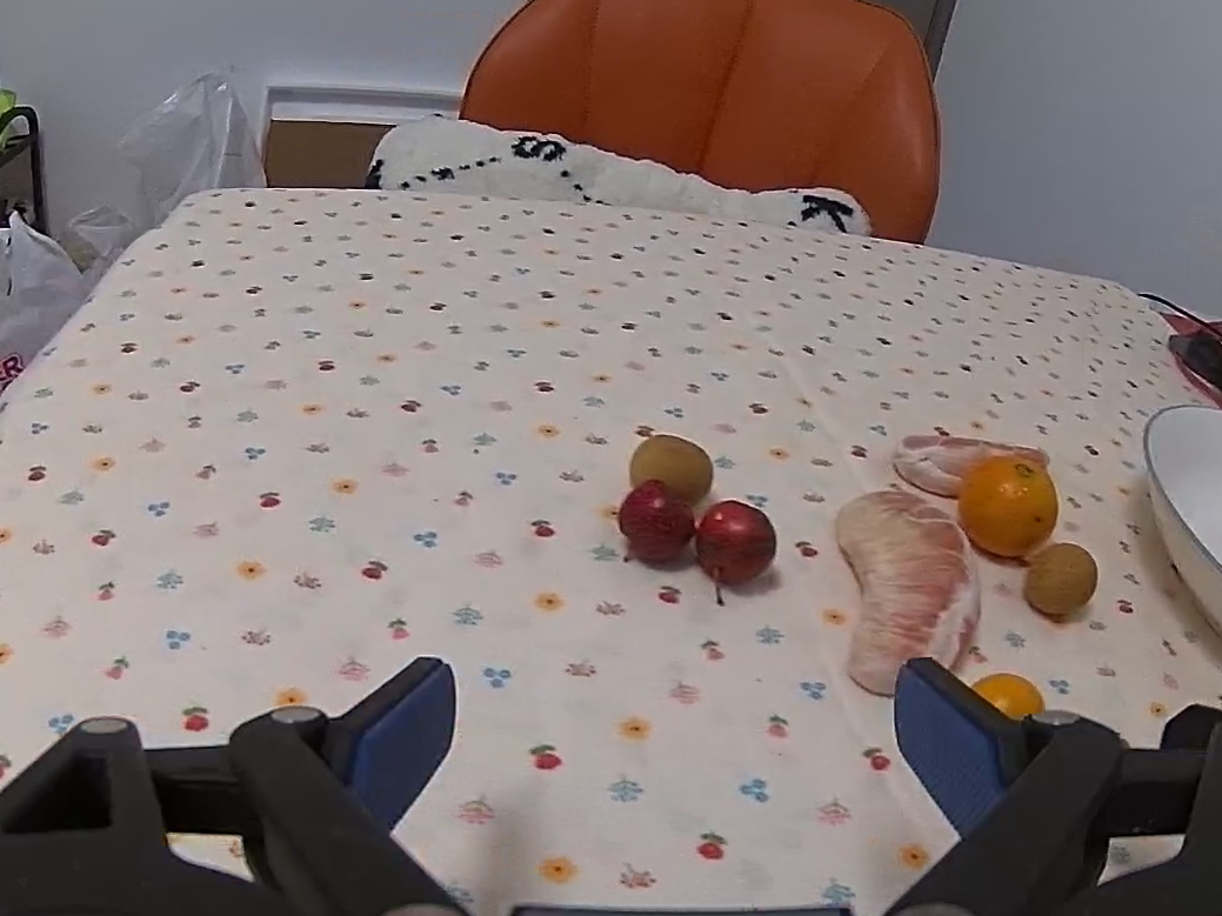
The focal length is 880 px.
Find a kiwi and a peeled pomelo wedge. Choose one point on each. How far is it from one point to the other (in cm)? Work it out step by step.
Kiwi: at (672, 466), depth ≈ 28.7 cm
Peeled pomelo wedge: at (912, 588), depth ≈ 26.6 cm
Difference across the image ≈ 8.4 cm
Depth difference = 28.7 − 26.6 = 2.1 cm
Straight-line distance = √(difference across the image² + depth difference²) = √(8.4² + 2.1²) = 8.7 cm
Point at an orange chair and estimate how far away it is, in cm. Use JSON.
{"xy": [713, 78], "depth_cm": 84.6}
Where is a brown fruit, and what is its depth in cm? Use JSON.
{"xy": [1060, 579], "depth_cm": 28.4}
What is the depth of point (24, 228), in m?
1.083
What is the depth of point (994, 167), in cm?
157.3
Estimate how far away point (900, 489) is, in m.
0.341
